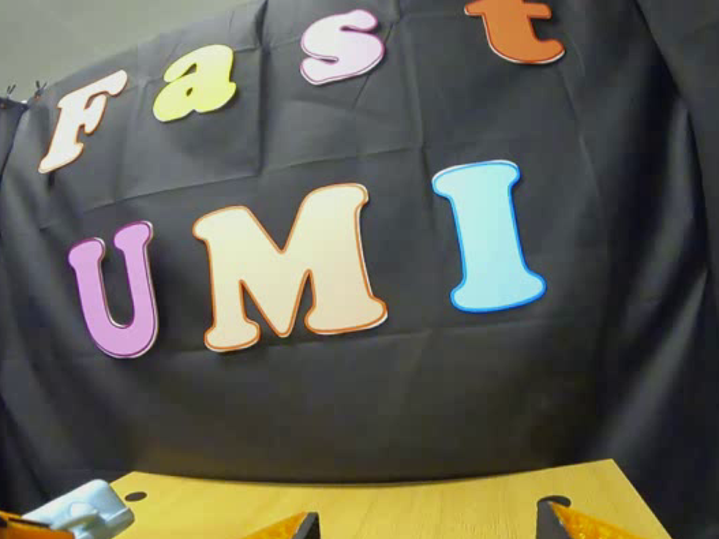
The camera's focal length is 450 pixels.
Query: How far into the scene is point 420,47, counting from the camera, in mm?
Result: Approx. 834 mm
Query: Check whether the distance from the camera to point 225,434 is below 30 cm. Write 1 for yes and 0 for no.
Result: 0
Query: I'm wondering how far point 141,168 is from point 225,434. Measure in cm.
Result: Approx. 69 cm
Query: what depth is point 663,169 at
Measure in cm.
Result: Approx. 71 cm
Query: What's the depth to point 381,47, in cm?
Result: Approx. 85 cm
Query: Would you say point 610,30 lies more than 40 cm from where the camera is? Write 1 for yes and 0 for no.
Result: 1
